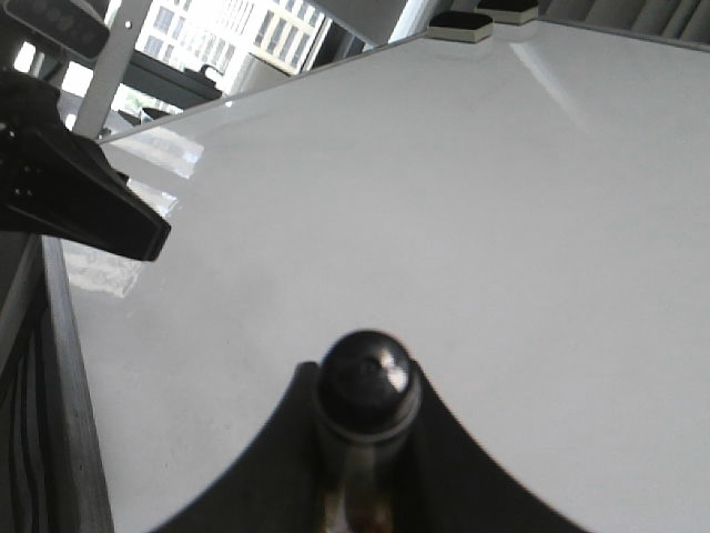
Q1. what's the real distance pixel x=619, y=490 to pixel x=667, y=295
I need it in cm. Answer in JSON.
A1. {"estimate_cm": 16.0}

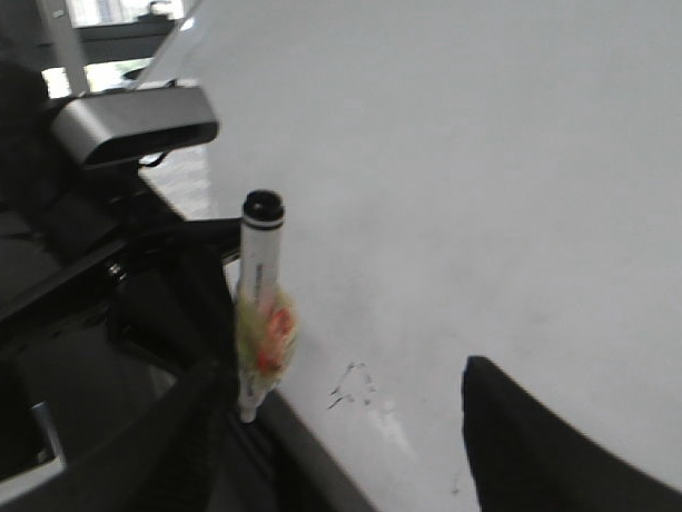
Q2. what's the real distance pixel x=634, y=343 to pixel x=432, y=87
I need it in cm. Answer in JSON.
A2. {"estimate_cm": 26.9}

